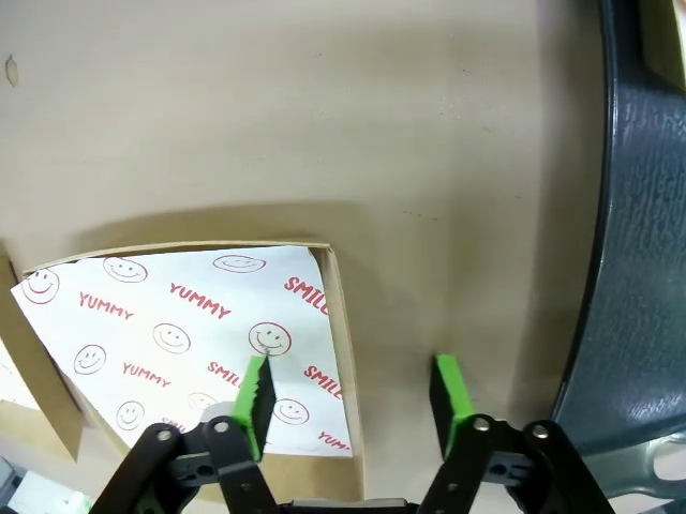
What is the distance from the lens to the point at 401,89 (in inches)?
4.36

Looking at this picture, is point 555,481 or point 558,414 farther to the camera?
point 558,414

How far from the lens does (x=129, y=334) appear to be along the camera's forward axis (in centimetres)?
14.8

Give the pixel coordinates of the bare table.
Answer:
(322, 107)

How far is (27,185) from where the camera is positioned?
13.7 cm

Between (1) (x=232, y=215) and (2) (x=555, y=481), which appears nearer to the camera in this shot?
(2) (x=555, y=481)

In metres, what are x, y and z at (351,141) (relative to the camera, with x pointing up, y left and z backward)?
(0.040, -0.002, -0.120)

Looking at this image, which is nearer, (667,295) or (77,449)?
(667,295)

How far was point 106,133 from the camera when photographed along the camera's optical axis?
0.408 feet

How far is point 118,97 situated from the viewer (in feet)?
0.387

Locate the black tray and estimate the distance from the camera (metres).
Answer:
[642, 268], 0.120 metres

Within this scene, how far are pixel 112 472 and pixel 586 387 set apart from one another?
1.076 ft

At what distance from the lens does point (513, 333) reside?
14.4cm

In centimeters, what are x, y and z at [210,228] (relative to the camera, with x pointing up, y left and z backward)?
(1.4, 4.9, -13.7)

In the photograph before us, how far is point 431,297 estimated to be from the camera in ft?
0.461

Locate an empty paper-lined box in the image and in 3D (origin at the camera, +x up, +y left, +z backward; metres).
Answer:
(173,321), at (-0.023, 0.070, -0.148)

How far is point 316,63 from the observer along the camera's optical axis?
0.360 feet

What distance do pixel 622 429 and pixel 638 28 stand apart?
192 mm

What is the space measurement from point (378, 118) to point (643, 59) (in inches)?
3.78

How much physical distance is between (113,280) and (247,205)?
59 mm
